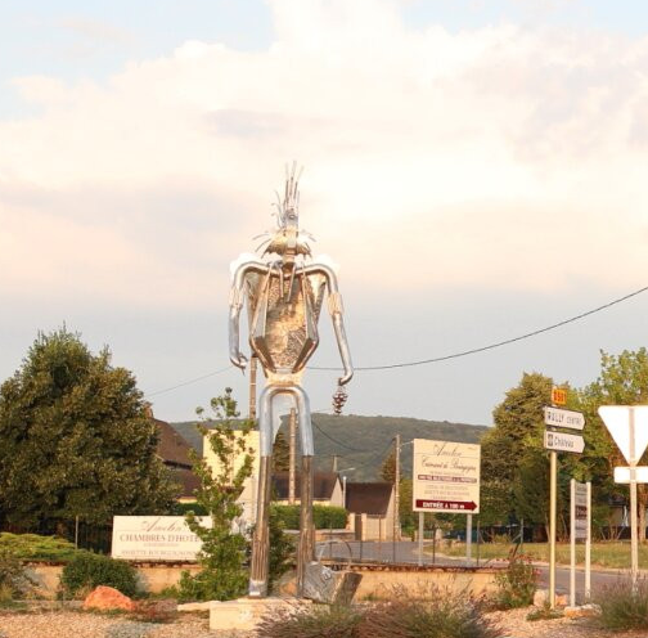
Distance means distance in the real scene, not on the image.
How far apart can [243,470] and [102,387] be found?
24.3 meters

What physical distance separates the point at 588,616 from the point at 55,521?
92.1ft

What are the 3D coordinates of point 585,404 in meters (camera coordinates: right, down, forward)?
(12.99, 4.25, 71.38)

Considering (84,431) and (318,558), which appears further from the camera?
(84,431)

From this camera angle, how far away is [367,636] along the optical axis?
59.9 ft

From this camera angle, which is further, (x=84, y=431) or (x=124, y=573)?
(x=84, y=431)

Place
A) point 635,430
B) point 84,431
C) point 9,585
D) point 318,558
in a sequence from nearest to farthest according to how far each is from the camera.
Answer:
point 635,430 < point 318,558 < point 9,585 < point 84,431

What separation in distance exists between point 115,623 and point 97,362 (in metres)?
25.5

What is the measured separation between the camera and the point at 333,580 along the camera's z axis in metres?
21.8

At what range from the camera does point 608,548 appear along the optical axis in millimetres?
55570

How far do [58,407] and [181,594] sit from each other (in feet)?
69.7

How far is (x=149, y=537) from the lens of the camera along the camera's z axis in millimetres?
29755

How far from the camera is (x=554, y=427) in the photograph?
21664 mm

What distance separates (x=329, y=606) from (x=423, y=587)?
3.21 m

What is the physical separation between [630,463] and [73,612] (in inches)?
385

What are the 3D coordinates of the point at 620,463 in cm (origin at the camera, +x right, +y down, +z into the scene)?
(1396, 681, 6765)

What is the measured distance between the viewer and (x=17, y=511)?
45408 mm

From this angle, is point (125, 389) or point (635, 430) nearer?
point (635, 430)

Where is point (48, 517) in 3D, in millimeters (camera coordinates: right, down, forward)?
(-8698, 6266, 45368)

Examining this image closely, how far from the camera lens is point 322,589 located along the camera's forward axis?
21647 mm

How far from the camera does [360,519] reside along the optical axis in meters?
73.2

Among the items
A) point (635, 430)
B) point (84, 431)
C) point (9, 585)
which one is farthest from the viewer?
point (84, 431)

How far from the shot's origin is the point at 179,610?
23.3m
